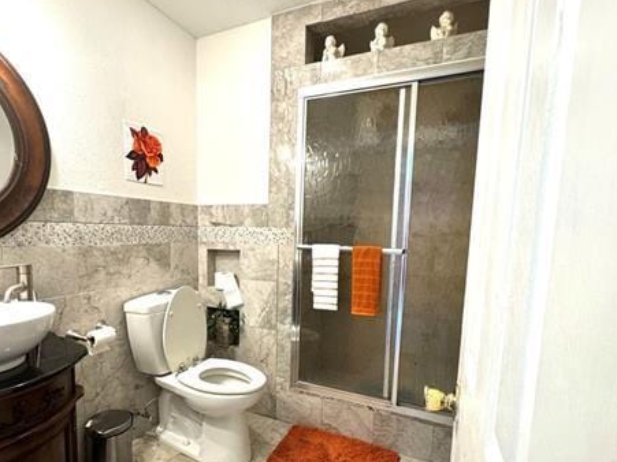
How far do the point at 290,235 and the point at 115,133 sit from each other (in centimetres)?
110

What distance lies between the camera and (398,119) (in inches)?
80.1

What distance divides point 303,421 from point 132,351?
1133 mm

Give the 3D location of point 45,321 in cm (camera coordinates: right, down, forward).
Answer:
(-83, 29, 97)

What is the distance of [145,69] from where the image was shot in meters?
1.93

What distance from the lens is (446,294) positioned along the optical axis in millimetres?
1981

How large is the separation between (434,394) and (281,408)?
1612 millimetres

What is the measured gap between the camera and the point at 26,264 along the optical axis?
127 cm

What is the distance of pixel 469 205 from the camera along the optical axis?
6.31ft

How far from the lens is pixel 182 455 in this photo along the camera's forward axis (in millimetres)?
1706

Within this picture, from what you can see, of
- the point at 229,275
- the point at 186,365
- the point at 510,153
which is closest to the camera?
the point at 510,153

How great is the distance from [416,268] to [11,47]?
2.12 metres

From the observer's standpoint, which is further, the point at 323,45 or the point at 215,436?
the point at 323,45

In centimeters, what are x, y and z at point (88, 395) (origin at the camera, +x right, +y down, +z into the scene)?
(-108, 81, 149)

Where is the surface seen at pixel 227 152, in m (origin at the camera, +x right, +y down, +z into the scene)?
(-0.55, -0.50, 2.29)

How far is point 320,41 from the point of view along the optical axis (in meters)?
2.31

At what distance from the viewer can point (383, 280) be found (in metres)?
2.04

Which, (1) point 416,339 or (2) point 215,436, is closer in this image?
(2) point 215,436

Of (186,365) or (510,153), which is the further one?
(186,365)

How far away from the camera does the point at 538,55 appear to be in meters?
0.42

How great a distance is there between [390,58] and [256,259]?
1.34 meters

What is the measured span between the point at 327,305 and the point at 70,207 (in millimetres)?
1429

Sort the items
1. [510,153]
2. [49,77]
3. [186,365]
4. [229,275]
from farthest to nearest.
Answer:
[229,275] → [186,365] → [49,77] → [510,153]
